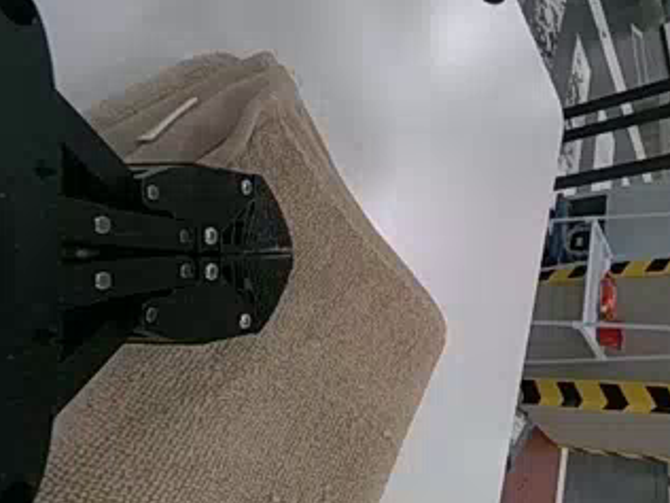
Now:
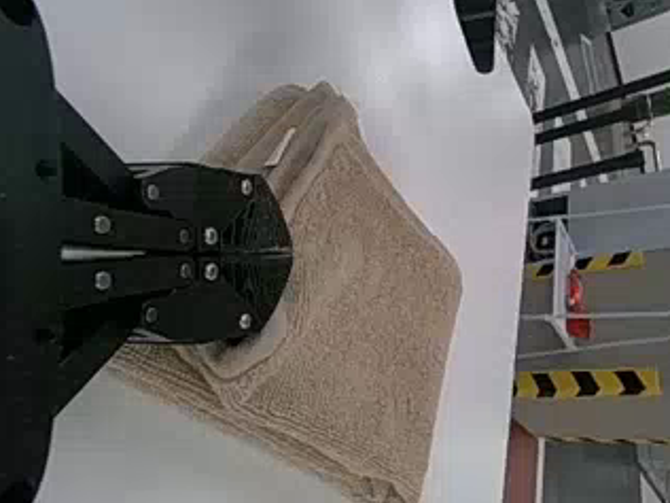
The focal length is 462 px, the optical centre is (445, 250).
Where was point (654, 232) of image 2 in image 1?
out of view
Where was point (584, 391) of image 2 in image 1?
[611, 405]
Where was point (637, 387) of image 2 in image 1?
[669, 406]
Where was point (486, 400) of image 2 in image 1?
[474, 452]
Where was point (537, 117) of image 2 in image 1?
[578, 110]
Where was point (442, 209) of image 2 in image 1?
[428, 215]
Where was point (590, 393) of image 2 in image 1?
[618, 408]
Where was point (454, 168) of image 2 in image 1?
[451, 165]
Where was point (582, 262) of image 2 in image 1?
[617, 266]
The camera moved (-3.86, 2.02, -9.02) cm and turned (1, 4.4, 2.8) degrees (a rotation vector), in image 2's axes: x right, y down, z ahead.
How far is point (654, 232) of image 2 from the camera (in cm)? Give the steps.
In image 1: out of view, so can't triangulate
Estimated depth ≈ 229.7 cm
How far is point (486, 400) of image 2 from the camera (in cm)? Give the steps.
In image 1: (474, 452)
Lens distortion: small
Without the rotation = (474, 452) rotated by (-1, -4.4, -2.8) degrees = (449, 460)
Disparity in y = 460 − 400 = 60 px
Pixels from centre = 460 − 250 = 210 px
Depth = (focal length × move down − pixels from centre × move ahead) ÷ disparity = (462 × 2.02 − 210 × (-9.02)) ÷ 60 = (933.24 − (-1894.2)) ÷ 60 = 2827.44 ÷ 60 = 47.1 cm
